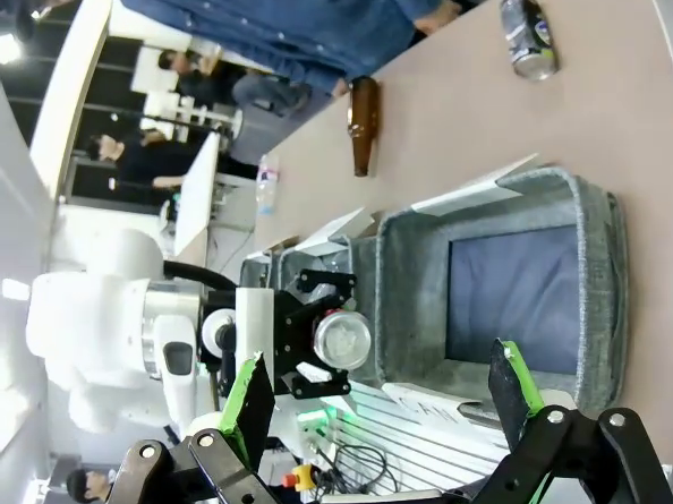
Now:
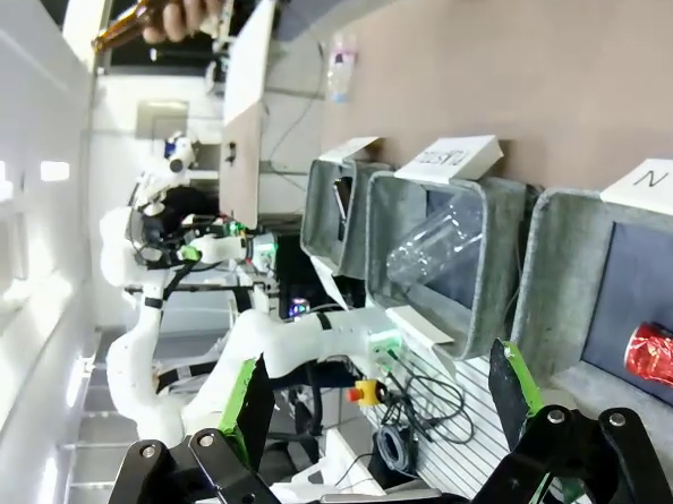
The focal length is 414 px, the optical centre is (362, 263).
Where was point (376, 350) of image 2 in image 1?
[305, 429]
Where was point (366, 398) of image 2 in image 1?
[302, 481]
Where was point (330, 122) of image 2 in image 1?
[260, 234]
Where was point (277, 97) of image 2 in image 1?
[224, 233]
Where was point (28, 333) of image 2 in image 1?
out of view
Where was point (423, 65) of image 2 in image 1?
[323, 170]
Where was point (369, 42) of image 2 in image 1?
[288, 160]
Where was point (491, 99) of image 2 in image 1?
[367, 183]
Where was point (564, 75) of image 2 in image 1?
[412, 150]
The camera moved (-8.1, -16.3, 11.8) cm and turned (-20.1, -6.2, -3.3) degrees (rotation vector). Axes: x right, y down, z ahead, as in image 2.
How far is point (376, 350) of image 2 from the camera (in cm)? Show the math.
Same point in image 1: (305, 429)
Lens distortion: too large to triangulate
Estimated depth ≈ 101.9 cm
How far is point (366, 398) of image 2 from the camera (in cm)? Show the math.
Same point in image 1: (302, 481)
Lens distortion: too large to triangulate
Estimated depth ≈ 110.3 cm
